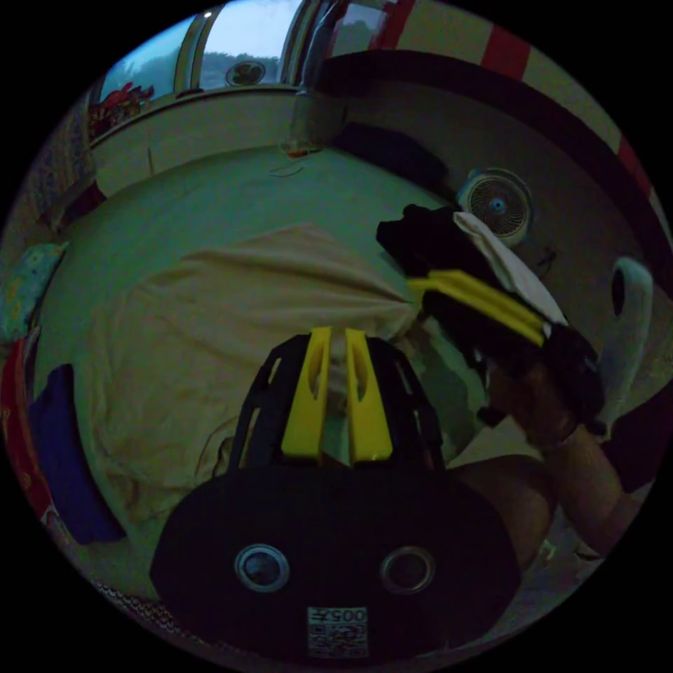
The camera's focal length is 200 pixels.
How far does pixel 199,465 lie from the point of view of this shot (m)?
~0.283 m
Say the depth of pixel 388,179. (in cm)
~109.7 cm
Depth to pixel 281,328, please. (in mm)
~431 mm
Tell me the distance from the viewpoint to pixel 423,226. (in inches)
~18.0 in
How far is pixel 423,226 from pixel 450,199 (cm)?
~122.6 cm
